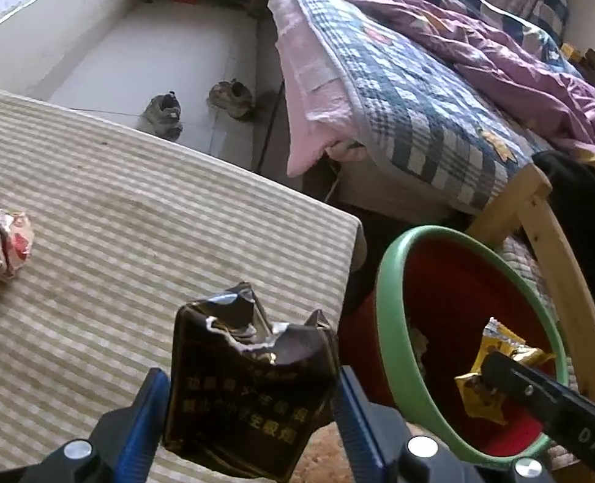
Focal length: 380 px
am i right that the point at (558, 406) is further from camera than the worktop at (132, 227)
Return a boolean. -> false
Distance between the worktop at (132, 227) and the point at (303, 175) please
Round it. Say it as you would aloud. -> twenty-eight centimetres
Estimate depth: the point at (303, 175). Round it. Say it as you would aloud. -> fifty-one centimetres
